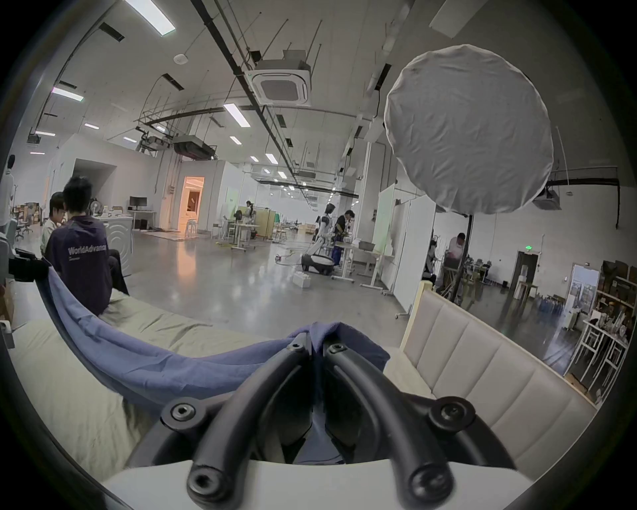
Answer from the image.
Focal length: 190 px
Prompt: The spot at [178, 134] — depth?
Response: Approx. 15.3 ft.

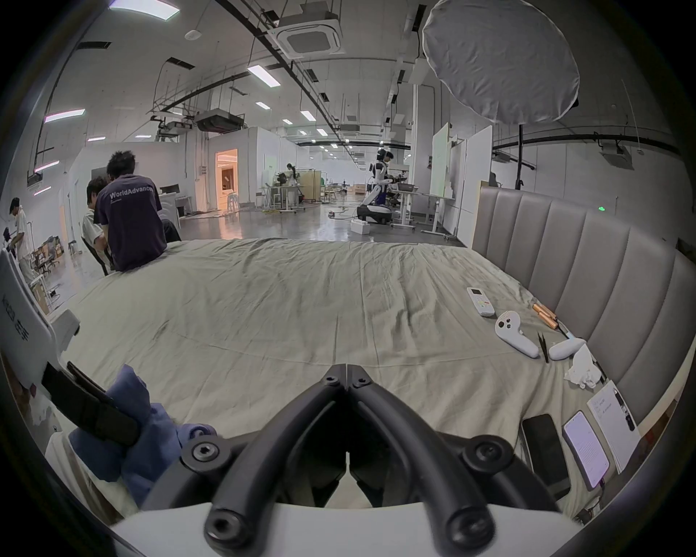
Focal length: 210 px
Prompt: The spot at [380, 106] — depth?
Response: Approx. 18.0 ft.

